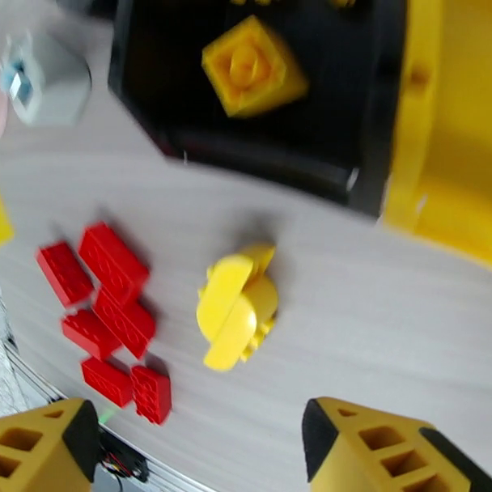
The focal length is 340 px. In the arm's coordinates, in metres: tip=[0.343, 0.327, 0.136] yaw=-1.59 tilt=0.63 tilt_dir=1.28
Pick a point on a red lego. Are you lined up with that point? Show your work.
Red lego: at (152, 390)
Going straight down, the gripper lands at: (333, 280)
Gap right in the picture ≈ -0.134 m
Gap up in the picture ≈ -0.132 m
Picture right, in the arm's axes = (cos(yaw), sin(yaw)) = (cos(-1.59), sin(-1.59)) = (-0.019, -1.000)
Picture up, in the arm's axes = (-sin(yaw), cos(yaw)) = (1.000, -0.019)
Move = gap right × picture right + gap up × picture up = -0.134 × (-0.019, -1.000) + (-0.132) × (1.000, -0.019) = (-0.129, 0.137) m
Goal = tip + move = (0.343, 0.327) + (-0.129, 0.137) = (0.214, 0.464) m
Distance to move = √((-0.129)² + 0.137²) = 0.188 m
Lined up (within 0.02 m)? 0.188 ≥ 0.02, so no
